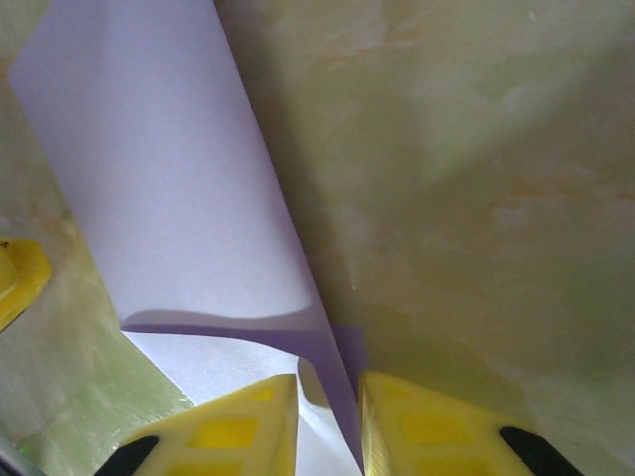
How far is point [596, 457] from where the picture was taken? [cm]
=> It's 7.6 centimeters away.
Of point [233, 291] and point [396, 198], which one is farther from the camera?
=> Point [233, 291] is the farther one.
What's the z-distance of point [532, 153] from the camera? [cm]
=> Depth: 6.6 centimeters.
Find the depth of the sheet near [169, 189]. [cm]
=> Looks like 11.2 centimeters.
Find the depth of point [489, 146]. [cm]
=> Looks like 6.9 centimeters.
